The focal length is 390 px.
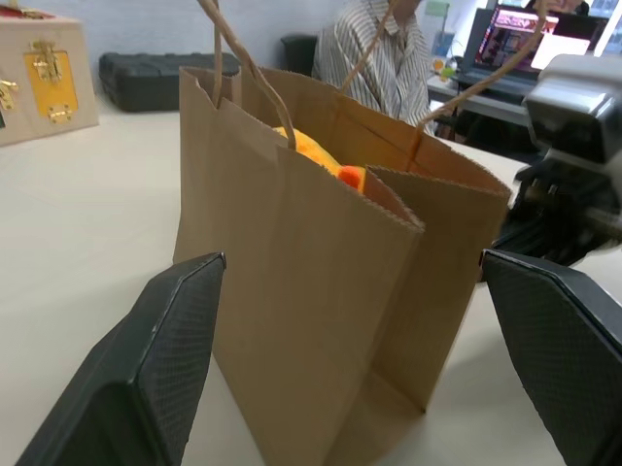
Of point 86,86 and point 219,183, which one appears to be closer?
point 219,183

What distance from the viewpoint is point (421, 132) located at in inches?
8.56

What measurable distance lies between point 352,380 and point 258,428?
0.102 metres

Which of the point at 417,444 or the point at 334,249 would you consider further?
the point at 417,444

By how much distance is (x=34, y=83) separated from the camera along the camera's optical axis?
0.544m

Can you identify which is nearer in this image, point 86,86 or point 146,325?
point 146,325

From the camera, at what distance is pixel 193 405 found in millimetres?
76

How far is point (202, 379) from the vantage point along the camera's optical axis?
8.1 centimetres

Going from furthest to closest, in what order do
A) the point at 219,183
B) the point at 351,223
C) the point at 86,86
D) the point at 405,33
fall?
the point at 405,33
the point at 86,86
the point at 219,183
the point at 351,223

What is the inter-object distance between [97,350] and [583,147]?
0.226 m

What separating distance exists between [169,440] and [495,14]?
139.6 centimetres

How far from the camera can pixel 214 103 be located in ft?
0.628

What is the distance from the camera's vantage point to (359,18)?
1.059m

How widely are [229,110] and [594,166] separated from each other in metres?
0.190

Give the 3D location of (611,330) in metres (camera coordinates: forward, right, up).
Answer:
(0.061, 0.049, -0.015)

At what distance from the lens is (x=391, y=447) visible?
23.3 cm

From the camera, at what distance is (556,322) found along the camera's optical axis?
71mm

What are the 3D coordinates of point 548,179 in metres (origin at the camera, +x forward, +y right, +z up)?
(0.213, 0.135, 0.033)

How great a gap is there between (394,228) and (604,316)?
0.059m

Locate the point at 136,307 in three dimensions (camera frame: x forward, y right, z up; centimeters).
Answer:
(6.9, -3.1, -1.3)

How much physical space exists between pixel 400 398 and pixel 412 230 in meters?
0.185

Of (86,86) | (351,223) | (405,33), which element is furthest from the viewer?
(405,33)

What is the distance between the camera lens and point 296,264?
0.158 meters
